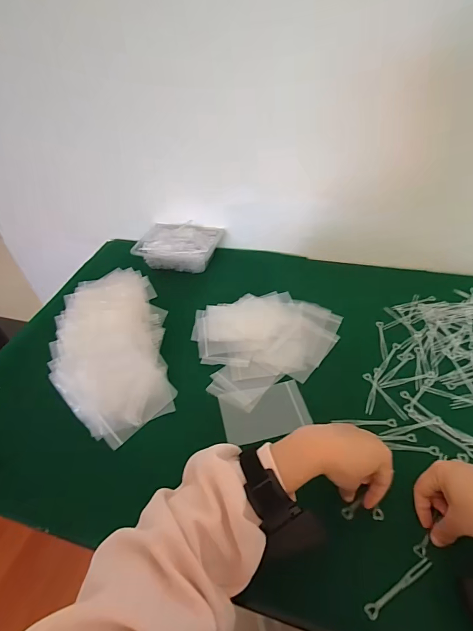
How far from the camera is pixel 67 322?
1.999 ft

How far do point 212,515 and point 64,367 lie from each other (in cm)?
32.3

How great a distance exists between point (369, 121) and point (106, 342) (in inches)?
30.43

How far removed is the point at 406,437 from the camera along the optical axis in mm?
474

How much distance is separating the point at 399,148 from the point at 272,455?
2.628 feet

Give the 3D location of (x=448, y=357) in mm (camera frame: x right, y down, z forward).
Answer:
(329, 65, 555)

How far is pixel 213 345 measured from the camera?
1.978 feet

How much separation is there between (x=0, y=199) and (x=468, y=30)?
1111mm

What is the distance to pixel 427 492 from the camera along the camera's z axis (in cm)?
38.9

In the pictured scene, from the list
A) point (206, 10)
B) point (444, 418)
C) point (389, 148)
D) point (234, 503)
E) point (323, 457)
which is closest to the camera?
point (234, 503)

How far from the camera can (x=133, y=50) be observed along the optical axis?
29.48 inches

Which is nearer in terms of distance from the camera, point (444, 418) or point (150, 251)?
point (444, 418)

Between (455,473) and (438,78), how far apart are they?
2.621ft

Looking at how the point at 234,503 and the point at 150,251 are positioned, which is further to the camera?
the point at 150,251

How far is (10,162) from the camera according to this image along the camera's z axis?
0.861 meters

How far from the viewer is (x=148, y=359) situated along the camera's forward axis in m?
0.570

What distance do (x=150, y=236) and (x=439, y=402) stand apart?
26.36 inches

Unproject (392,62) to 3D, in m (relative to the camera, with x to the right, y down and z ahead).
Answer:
(0.346, -0.562, 0.793)

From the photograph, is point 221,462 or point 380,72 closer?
point 221,462

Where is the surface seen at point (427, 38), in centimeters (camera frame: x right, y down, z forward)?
(39.7, -57.5, 74.1)

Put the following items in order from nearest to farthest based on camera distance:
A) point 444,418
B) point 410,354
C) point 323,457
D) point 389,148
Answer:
point 323,457
point 444,418
point 410,354
point 389,148

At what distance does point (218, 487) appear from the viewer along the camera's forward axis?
34.2cm

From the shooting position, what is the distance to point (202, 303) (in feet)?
2.293
